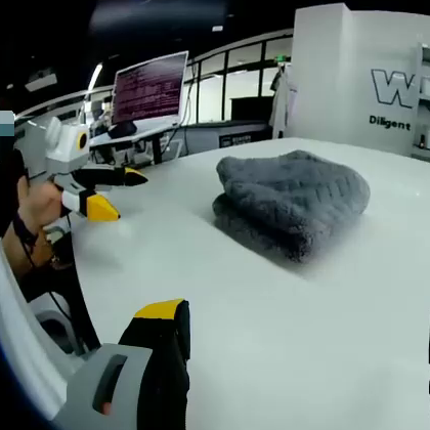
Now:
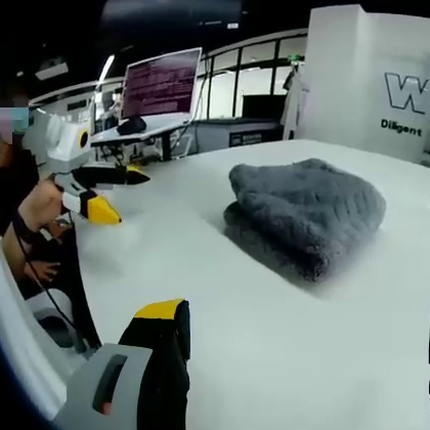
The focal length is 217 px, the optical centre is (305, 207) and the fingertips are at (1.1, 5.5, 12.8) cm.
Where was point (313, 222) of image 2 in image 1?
[297, 205]
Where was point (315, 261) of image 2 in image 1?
[299, 240]
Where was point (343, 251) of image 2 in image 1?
[326, 231]
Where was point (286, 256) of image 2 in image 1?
[272, 240]
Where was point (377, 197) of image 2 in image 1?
[360, 182]
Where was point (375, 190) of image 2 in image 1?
[358, 177]
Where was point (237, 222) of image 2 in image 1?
[225, 212]
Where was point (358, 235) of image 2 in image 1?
[342, 217]
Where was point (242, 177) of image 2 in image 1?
[229, 169]
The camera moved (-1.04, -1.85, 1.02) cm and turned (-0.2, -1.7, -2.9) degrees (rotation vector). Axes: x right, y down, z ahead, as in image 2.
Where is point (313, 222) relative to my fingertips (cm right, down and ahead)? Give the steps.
Same point in image 1: (297, 205)
Lens distortion: small
With the camera's turn undone = (297, 205) rotated by (0.2, 1.7, 2.9) degrees = (304, 204)
Shift in y = 204 - 222 = -18 px
Pixels from centre = 204 - 207 = -3 px
Depth = (focal length * move down - pixels from centre * move ahead) / shift = (217 * (-1.85) - (-3) * 1.02) / (-18) = (-401.45 - (-3.06)) / (-18) = -398.39 / (-18) = 22.1 cm
Right of the camera = (x - centre x) * depth / focal length = (313 - 305) * 22.1 / 217 = 0.8 cm
Down from the camera = (y - centre y) * depth / focal length = (222 - 207) * 22.1 / 217 = 1.5 cm
From the fingertips = (right, down, depth) - fingertips = (0.8, 1.5, 22.1) - (1.1, 5.5, 12.8) = (-0.3, -4.0, 9.3) cm
Between the fingers? no
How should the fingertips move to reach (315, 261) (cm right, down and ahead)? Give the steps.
Same point in image 1: (299, 240)
Lens distortion: small
With the camera's turn undone = (299, 240) rotated by (0.2, 1.7, 2.9) degrees = (304, 239)
Shift in y = 239 - 261 = -22 px
Pixels from centre = 239 - 207 = 32 px
Depth = (focal length * move down - pixels from centre * move ahead) / shift = (217 * (-1.85) - 32 * 1.02) / (-22) = (-401.45 - 32.64) / (-22) = -434.09 / (-22) = 19.7 cm
Right of the camera = (x - centre x) * depth / focal length = (315 - 305) * 19.7 / 217 = 0.9 cm
Down from the camera = (y - centre y) * depth / focal length = (261 - 207) * 19.7 / 217 = 4.9 cm
From the fingertips = (right, down, depth) - fingertips = (0.9, 4.9, 19.7) - (1.1, 5.5, 12.8) = (-0.2, -0.6, 6.9) cm
Between the fingers? no
